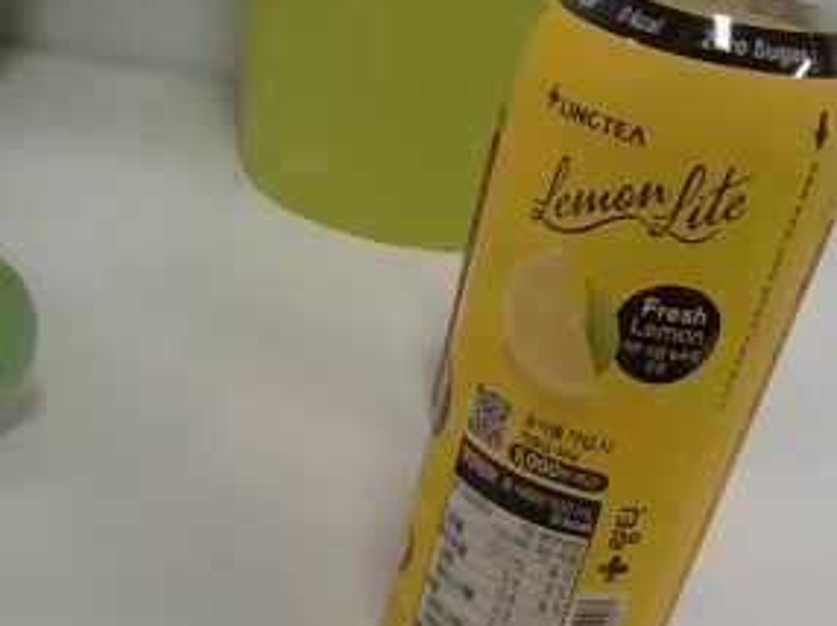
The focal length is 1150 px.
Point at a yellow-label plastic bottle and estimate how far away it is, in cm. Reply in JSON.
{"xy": [659, 188], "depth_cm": 18.6}
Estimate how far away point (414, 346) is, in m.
0.417
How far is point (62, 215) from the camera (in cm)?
46.0
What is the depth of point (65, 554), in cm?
29.7
